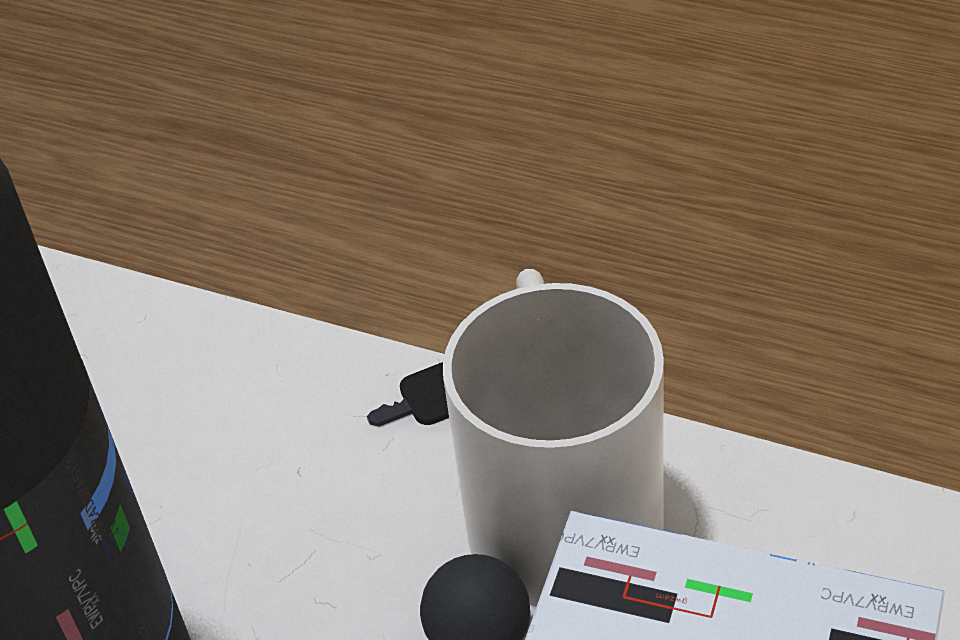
The mug located at (x=554, y=391) to point (x=58, y=485), how far? Reply in plain English.
It comes to 21.6 centimetres.
Distance from camera: which is greater, the mug located at (x=554, y=391) or point (x=58, y=485)? Reply in plain English.
The mug located at (x=554, y=391), it's more distant.
depth from camera for the ball located at (x=475, y=601)
Reply in plain English.
Roughly 56.1 centimetres.
The ball located at (x=475, y=601) and point (x=660, y=523): distance? Reply in plain English.
The distance is about 8.5 centimetres.
Estimate, in the real 3D scene, the distance from point (x=215, y=259) to the key located at (x=416, y=399). Reply in plain English.
137.5 centimetres
Find the distance between point (x=136, y=481) and the camera. Reply in plain English.
Approximately 66.0 centimetres.
Does the key located at (x=416, y=399) appear closer to the camera than point (x=215, y=259) in this picture? True or false?
True.
